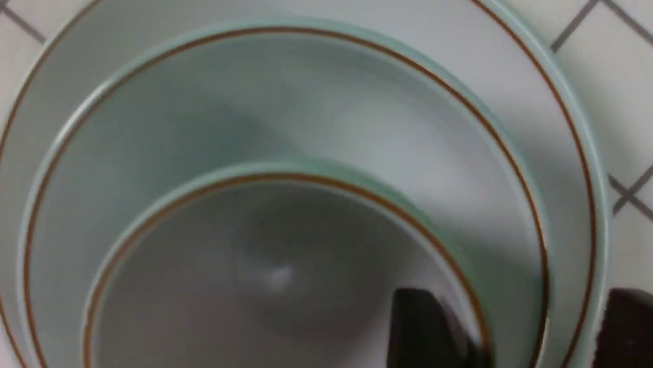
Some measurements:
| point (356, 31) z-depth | 16.7 cm |
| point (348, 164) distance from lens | 18.0 cm |
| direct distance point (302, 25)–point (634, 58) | 10.1 cm |
